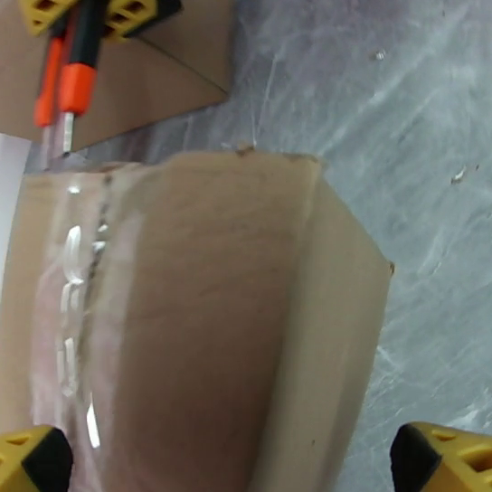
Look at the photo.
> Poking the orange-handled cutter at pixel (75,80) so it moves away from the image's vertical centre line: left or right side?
right
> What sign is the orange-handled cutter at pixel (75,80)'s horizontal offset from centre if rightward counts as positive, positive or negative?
negative
